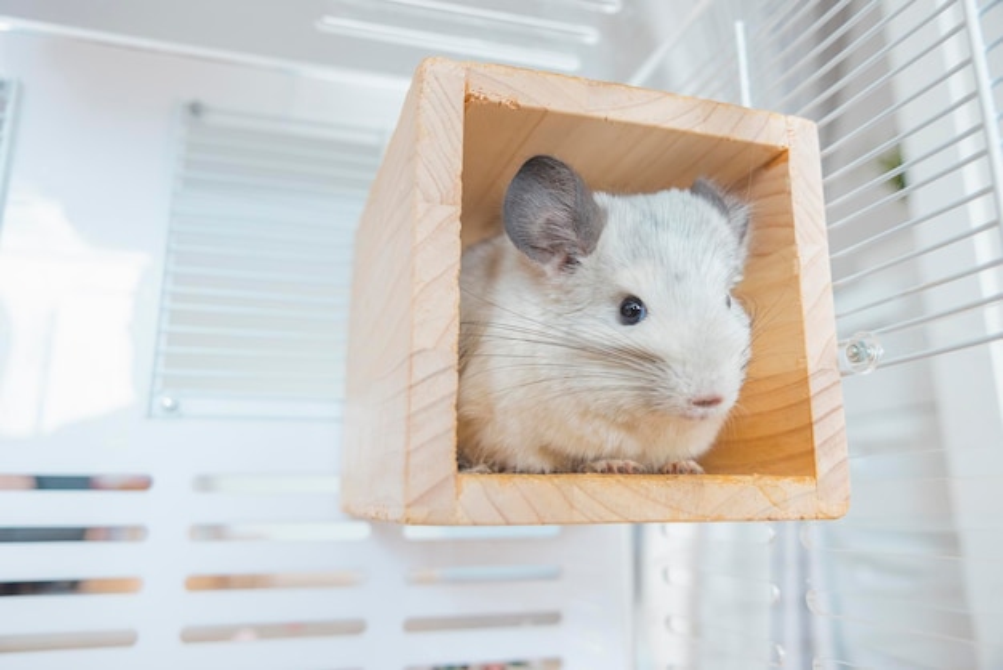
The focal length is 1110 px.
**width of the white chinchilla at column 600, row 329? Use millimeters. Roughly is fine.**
113 mm.

